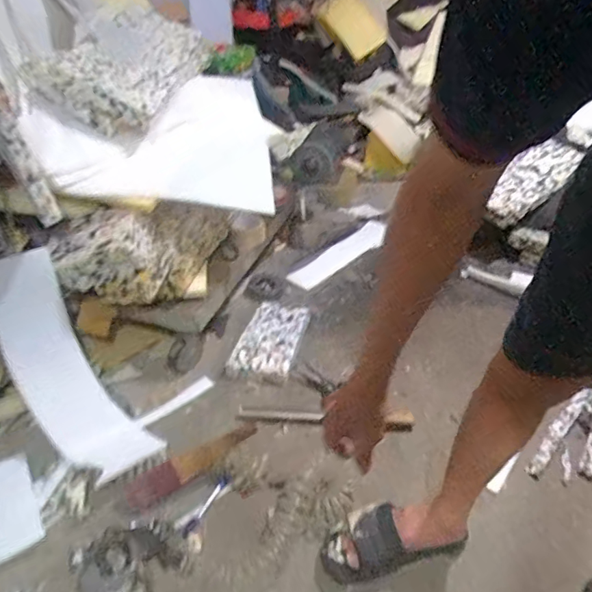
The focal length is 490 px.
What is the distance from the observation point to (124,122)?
3.585 feet

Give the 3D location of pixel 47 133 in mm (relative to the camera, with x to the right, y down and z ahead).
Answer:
(-519, -339, 1013)

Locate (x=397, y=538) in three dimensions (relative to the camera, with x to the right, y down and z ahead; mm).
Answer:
(178, 427, 861)

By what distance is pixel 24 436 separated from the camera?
3.566ft

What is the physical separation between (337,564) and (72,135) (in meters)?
0.995

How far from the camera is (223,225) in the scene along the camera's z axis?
1323 mm

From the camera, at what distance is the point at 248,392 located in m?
1.163

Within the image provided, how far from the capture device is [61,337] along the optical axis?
1.077 meters

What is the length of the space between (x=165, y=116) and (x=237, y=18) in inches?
46.17

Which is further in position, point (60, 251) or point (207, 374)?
point (207, 374)

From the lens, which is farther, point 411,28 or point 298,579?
point 411,28

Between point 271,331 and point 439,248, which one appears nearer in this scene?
point 271,331

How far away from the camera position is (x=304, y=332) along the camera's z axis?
1.313 meters

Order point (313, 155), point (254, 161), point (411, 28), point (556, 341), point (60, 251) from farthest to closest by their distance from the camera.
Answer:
1. point (411, 28)
2. point (313, 155)
3. point (254, 161)
4. point (60, 251)
5. point (556, 341)

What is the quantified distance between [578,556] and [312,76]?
218.4 cm

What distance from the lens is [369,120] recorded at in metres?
2.302

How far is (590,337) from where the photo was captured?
57.4 cm

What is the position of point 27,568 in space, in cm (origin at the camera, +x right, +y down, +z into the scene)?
(-45.5, 46.1, 83.6)

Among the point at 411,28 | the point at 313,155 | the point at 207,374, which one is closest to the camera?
the point at 207,374

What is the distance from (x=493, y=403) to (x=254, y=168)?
1.232 metres

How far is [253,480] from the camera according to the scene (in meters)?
0.983

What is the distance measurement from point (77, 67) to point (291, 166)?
930mm

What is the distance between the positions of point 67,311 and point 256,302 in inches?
21.74
